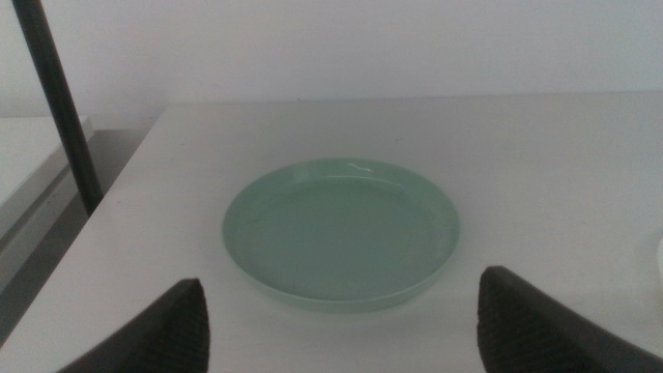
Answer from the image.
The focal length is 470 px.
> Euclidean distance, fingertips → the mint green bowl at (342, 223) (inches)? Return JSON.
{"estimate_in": 10.8}
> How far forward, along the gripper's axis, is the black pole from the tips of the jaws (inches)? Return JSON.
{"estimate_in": 11.6}
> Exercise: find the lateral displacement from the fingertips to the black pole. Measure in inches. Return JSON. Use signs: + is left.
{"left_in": 9.0}
